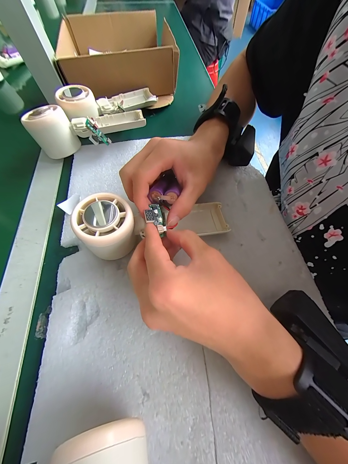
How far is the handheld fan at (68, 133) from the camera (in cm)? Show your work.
Opposite edges: (41, 149), (140, 110)
Real size ≈ 16.2 cm
Apparent size = sqrt((140 - 41)^2 + (149 - 110)^2) = 106 px
Focal length ≈ 170 px
Depth = focal length * real size / apparent size = 170 * 16.2 / 106 = 26.0 cm
